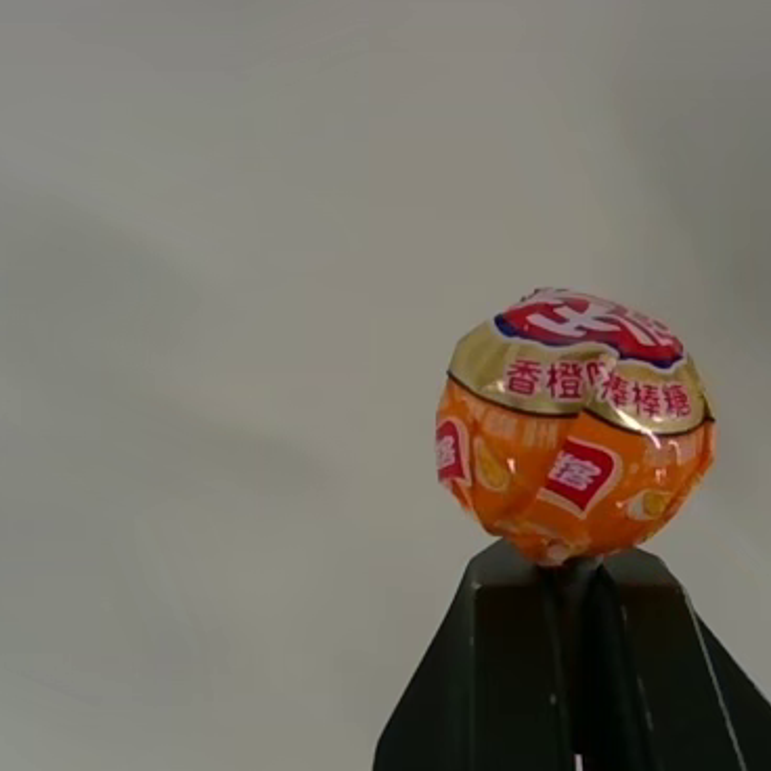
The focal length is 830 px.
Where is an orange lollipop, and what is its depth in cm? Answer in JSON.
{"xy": [573, 428], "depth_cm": 7.7}
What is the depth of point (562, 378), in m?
0.08
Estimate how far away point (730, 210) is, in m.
0.13
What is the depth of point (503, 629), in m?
0.08
